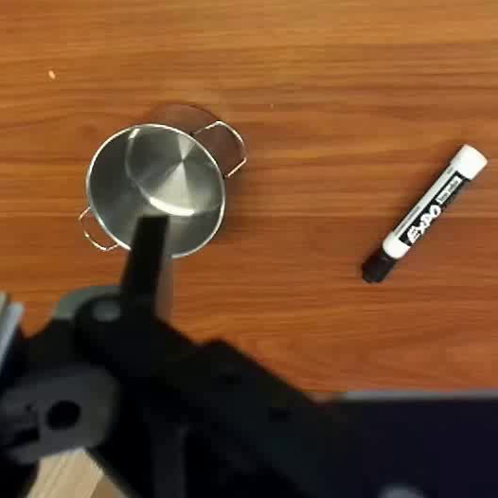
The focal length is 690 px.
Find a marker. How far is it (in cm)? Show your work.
Position in the image: (466, 165)
Edge pixels: (368, 281), (478, 151)
Span in the image = √((478 - 368)² + (281 - 151)²) = 170 px
Physical span ≈ 12.4 cm
Depth = focal length · physical span / span in the image = 690 · 12.4 / 170 = 50.3 cm
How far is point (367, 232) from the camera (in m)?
0.507
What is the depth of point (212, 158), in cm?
44.7
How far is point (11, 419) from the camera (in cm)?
10.0
